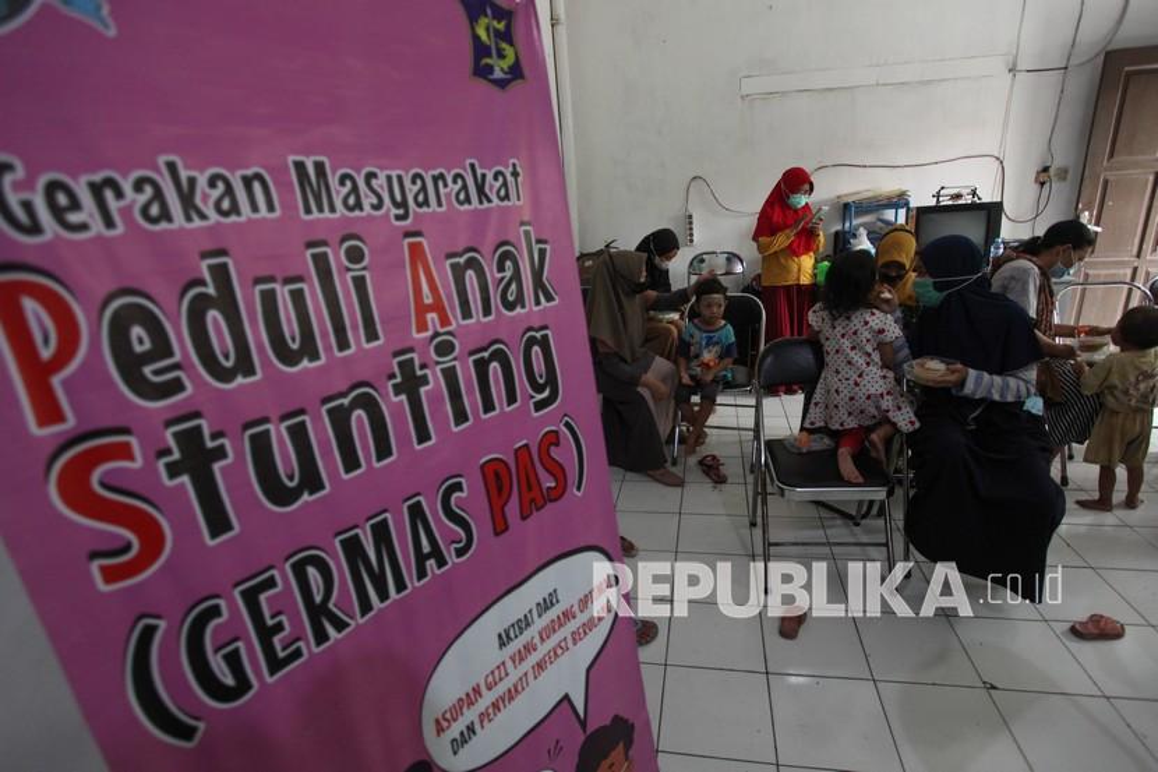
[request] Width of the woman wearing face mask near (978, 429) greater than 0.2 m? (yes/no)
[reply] yes
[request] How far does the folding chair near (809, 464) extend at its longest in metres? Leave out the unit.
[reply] 0.96
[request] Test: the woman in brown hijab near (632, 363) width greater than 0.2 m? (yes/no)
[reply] yes
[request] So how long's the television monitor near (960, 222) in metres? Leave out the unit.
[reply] 0.53
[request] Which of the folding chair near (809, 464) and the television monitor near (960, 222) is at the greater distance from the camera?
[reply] television monitor
